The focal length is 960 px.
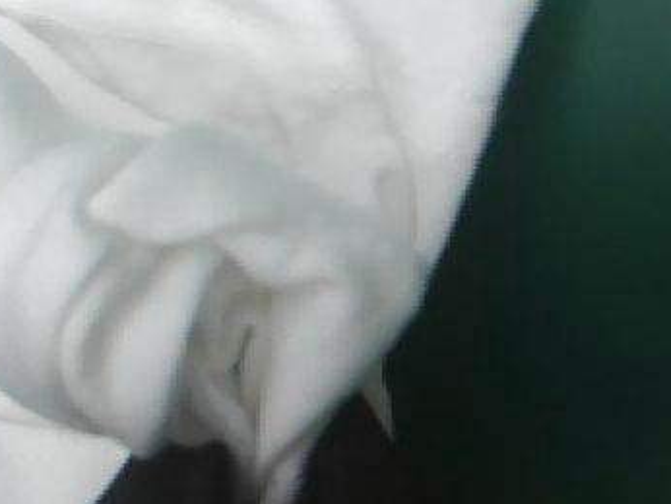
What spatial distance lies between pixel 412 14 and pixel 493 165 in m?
0.023

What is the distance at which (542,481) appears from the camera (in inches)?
5.38

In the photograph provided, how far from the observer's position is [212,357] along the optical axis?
0.334ft

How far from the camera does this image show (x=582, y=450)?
13.2cm

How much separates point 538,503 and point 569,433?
0.042 feet

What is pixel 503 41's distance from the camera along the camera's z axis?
10.8 centimetres

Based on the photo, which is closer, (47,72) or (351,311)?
(351,311)

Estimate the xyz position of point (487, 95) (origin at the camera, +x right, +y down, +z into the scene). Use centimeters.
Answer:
(1.7, -1.8, 10.9)

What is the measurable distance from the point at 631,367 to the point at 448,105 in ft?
0.134

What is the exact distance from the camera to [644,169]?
113mm

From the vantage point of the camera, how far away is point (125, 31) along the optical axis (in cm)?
13.3

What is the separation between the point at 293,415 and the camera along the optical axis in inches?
3.93

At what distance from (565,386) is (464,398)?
1.5cm

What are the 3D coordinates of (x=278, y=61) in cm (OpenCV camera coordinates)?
(-0.7, -2.4, 12.0)

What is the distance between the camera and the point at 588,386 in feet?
0.419

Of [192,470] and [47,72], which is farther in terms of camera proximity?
[47,72]
